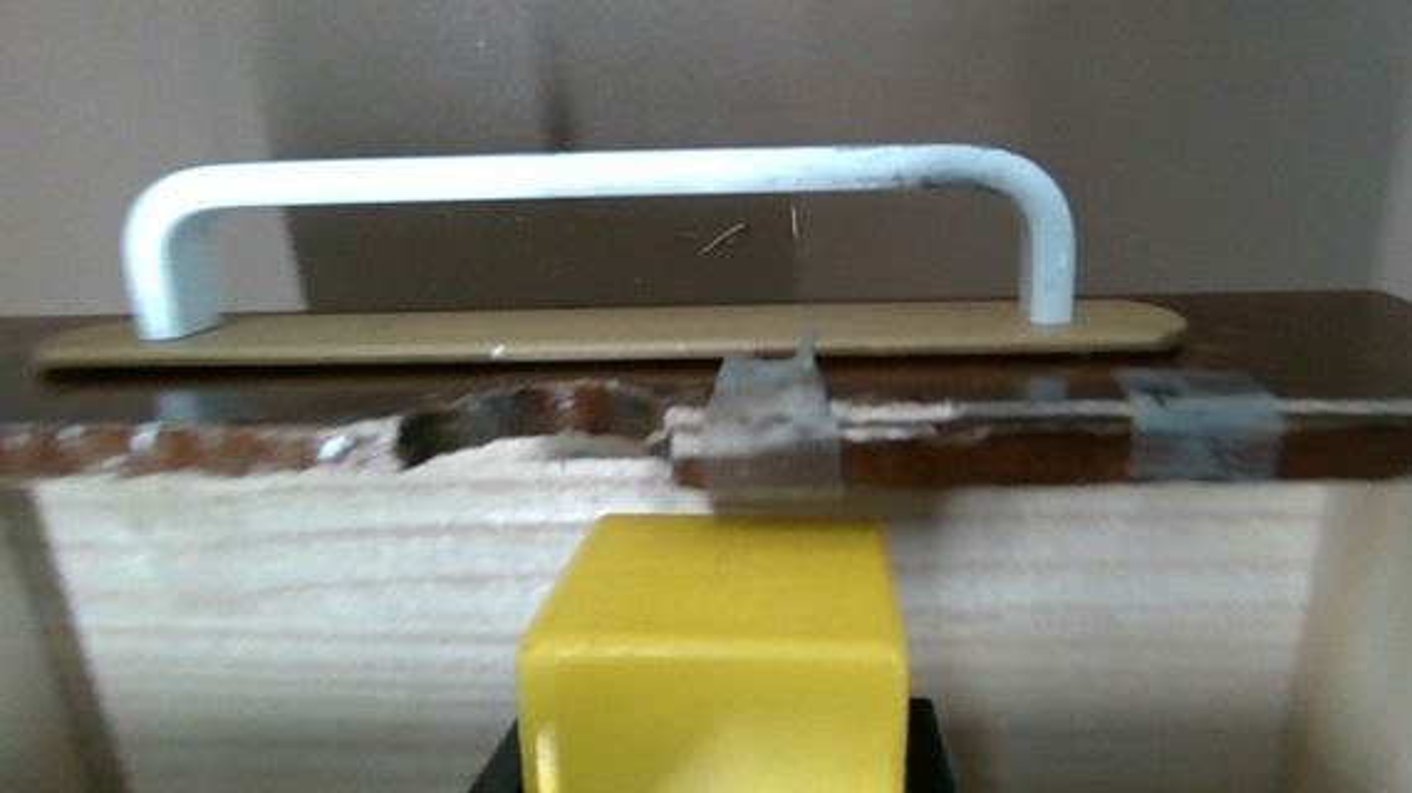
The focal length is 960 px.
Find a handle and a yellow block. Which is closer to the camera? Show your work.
Handle: at (167, 246), depth ≈ 16.8 cm
Yellow block: at (712, 667), depth ≈ 11.6 cm
Comparison: 11.6 < 16.8
Closer: yellow block
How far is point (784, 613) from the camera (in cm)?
12.5
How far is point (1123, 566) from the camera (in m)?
0.211
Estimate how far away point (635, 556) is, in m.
0.145
